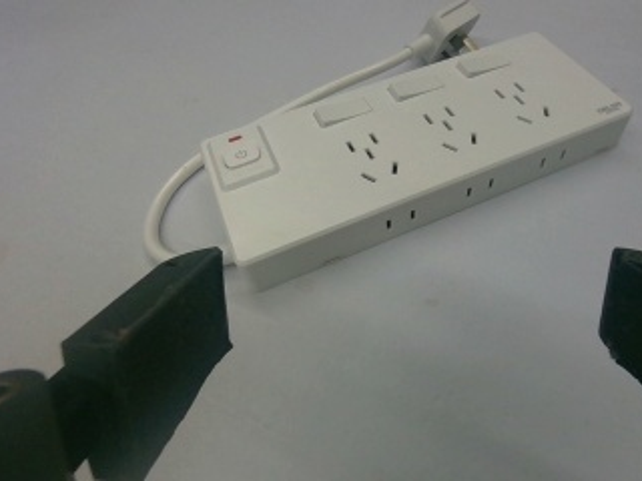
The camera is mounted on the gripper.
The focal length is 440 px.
How long is the power strip located at (354, 167) physically? Tell me briefly.
209 mm end to end.

Give the depth of the plug located at (448, 25) relative to the camera. Answer in a sentence.
The depth is 263 mm.

How far is the plug located at (448, 25) to the power strip located at (354, 167)? Tell me briefly.
Roughly 121 mm in a straight line.

